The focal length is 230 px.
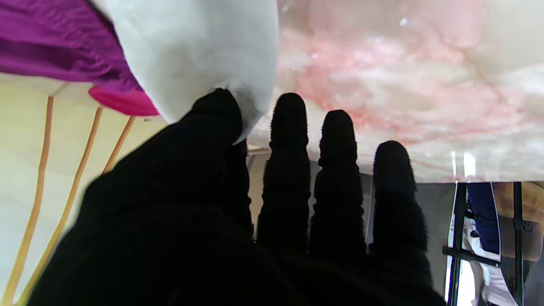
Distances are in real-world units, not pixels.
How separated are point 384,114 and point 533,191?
1.08m

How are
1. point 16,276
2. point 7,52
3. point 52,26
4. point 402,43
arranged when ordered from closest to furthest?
point 402,43 < point 52,26 < point 7,52 < point 16,276

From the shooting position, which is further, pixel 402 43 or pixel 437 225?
pixel 437 225

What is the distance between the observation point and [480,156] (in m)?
0.27

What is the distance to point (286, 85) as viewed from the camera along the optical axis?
19.8 centimetres

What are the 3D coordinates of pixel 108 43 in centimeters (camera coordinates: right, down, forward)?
(-12.0, -7.7, 16.6)

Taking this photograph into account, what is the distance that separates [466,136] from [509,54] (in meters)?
0.13

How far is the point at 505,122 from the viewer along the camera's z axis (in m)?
0.18

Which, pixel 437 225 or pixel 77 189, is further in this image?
pixel 437 225

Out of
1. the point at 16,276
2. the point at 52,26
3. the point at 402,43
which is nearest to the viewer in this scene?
the point at 402,43

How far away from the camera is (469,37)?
0.363ft

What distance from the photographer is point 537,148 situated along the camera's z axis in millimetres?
211

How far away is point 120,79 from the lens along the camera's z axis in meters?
0.22

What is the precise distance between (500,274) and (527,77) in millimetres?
971

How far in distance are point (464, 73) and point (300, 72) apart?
0.10 meters

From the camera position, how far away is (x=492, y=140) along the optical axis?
8.59 inches

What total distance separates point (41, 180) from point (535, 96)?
0.71 m

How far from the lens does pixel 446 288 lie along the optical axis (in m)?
0.52

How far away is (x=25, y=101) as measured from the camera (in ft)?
1.53

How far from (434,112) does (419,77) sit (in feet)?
0.19

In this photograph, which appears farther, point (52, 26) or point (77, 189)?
point (77, 189)

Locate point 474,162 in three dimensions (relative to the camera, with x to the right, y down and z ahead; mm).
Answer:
(253, 17, 290)

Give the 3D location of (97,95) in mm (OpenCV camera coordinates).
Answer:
(-256, -78, 332)
